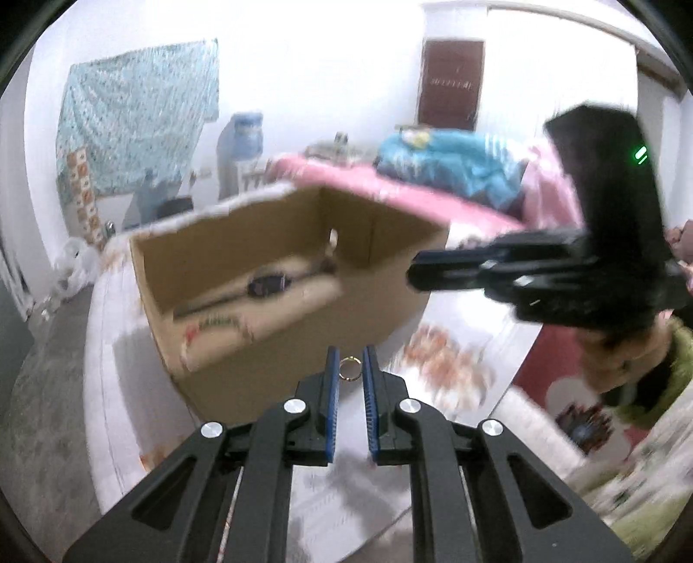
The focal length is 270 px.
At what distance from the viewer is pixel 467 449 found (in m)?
0.06

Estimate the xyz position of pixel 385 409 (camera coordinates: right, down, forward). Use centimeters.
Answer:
(1.2, 3.9, 8.0)

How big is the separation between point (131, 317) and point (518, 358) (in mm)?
510

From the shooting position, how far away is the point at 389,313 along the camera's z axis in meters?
0.27

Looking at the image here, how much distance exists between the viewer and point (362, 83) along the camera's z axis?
202.8 centimetres

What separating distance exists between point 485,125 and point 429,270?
285.7 centimetres

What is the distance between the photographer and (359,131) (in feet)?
7.63

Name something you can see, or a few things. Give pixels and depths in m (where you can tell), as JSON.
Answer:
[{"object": "open cardboard box", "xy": [277, 346], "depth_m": 0.166}, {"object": "small gold ring", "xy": [349, 369]}]

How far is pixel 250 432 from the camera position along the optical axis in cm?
6.8

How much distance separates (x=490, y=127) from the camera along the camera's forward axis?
2.02 meters

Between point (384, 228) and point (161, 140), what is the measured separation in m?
2.02

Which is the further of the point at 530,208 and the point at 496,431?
the point at 530,208

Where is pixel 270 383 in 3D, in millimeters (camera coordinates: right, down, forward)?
(-55, 66, 178)

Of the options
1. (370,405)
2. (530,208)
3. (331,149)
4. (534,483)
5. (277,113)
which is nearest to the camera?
(534,483)

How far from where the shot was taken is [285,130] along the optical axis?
6.250 ft

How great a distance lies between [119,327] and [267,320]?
21.8cm

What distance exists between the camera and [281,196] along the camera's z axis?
0.35 m

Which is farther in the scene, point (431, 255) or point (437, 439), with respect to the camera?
point (431, 255)
